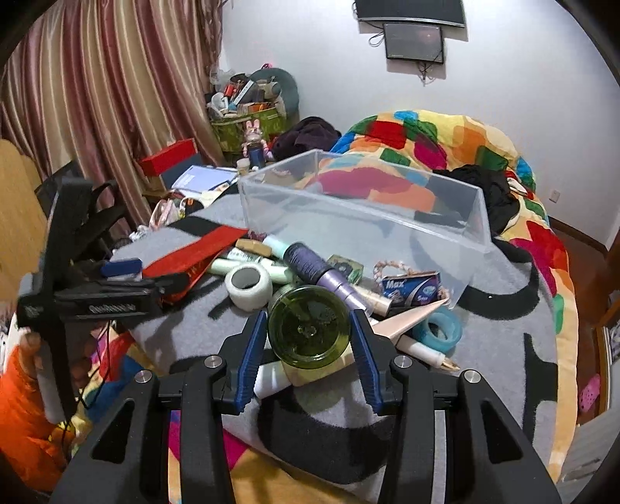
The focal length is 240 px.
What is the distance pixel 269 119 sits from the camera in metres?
1.592

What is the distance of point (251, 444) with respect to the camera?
0.119 m

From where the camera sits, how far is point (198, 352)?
167 millimetres

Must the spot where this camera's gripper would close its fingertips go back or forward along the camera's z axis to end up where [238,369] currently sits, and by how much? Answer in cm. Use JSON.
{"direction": "back", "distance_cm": 5.5}

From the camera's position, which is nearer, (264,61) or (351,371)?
(351,371)

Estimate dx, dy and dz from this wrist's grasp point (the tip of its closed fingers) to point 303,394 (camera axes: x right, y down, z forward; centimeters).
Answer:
(-0.2, 5.4, 1.1)

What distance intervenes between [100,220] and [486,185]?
184.8cm

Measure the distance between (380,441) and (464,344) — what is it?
0.352 ft

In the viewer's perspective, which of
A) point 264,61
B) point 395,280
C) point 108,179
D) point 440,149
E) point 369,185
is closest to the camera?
point 395,280

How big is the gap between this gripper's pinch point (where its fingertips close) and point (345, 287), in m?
0.057

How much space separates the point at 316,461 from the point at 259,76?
2.206m

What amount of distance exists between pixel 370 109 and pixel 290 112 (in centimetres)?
62.4

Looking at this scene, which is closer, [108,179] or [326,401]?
[326,401]

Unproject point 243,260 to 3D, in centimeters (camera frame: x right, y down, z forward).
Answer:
(-6.4, 0.3, 24.2)

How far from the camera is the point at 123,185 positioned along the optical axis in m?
1.311

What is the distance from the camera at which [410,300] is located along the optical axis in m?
0.181

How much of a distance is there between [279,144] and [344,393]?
1.084 metres

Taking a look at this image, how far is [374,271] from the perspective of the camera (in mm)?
204

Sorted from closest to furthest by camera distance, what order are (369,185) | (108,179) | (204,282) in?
1. (204,282)
2. (369,185)
3. (108,179)

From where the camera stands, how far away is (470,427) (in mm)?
42

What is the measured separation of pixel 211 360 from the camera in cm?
7.5

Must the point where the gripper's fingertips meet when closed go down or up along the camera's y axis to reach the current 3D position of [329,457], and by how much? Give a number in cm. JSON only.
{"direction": "down", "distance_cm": 8.2}

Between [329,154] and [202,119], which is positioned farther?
[202,119]

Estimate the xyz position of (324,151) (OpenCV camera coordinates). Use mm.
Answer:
(86, -459, 963)

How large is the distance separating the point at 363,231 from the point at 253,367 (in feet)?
0.493

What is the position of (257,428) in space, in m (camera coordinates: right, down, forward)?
(-0.030, 0.109, 0.123)

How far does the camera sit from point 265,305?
0.662ft
